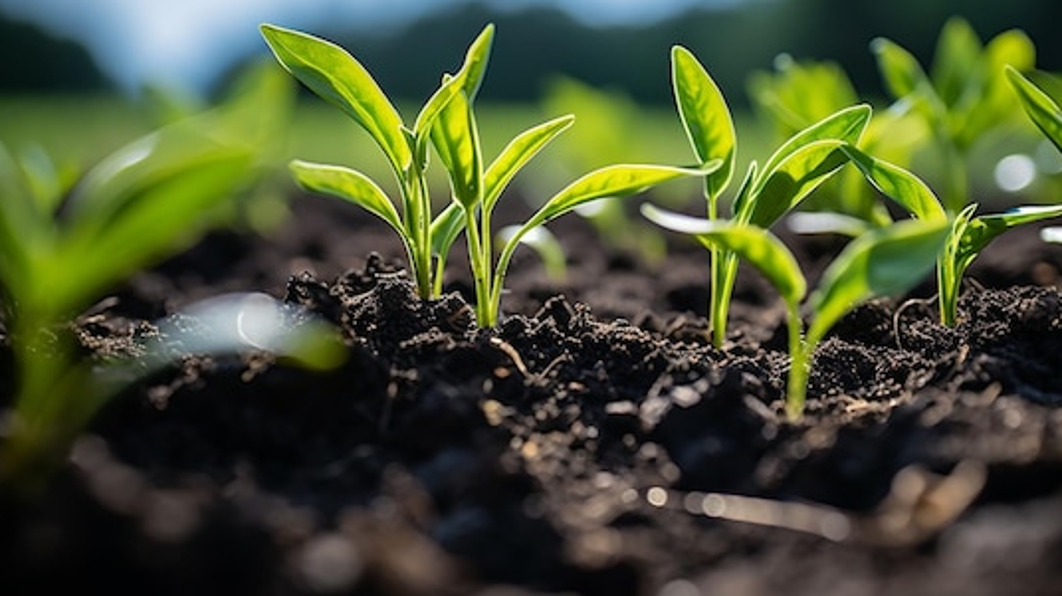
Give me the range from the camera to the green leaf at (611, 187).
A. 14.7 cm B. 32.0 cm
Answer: B. 32.0 cm
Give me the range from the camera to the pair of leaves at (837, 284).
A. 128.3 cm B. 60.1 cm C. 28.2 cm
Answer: C. 28.2 cm
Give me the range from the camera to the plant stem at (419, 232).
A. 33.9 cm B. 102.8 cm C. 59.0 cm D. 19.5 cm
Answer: A. 33.9 cm
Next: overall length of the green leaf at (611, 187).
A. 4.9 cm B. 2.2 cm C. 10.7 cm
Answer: A. 4.9 cm
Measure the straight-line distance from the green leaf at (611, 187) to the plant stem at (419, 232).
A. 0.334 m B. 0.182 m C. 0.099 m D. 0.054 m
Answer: D. 0.054 m
